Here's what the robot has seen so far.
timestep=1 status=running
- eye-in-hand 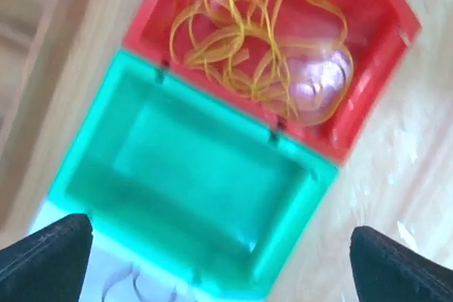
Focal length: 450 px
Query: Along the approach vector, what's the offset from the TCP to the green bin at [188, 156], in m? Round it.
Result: That'd be 0.18 meters.
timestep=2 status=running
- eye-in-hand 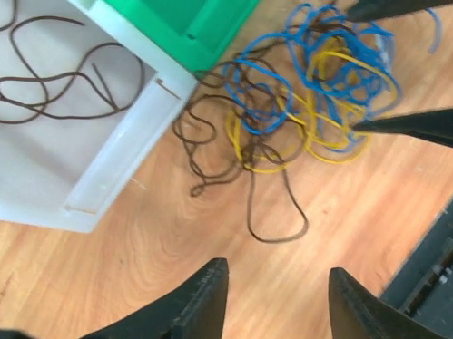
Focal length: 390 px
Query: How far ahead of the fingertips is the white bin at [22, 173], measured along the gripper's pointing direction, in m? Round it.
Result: Roughly 0.09 meters.
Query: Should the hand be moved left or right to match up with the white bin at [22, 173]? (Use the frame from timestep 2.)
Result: For the white bin at [22, 173], it's left.
